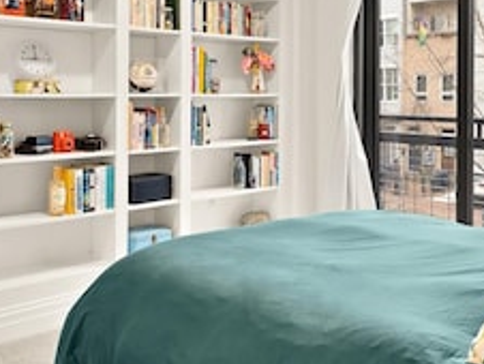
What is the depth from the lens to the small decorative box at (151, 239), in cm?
403.1
